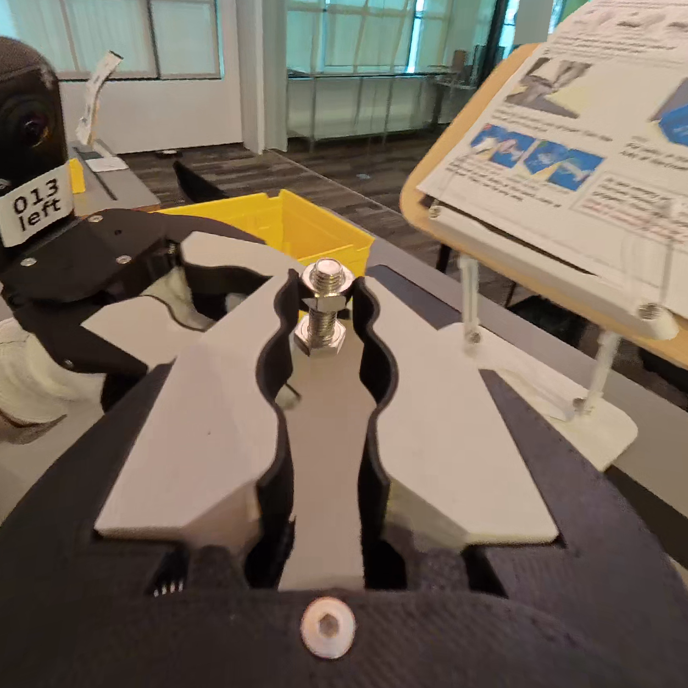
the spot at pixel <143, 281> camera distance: 209 mm
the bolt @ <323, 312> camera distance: 146 mm
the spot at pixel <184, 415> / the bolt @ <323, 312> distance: 73 mm
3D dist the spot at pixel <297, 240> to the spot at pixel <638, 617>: 645 mm
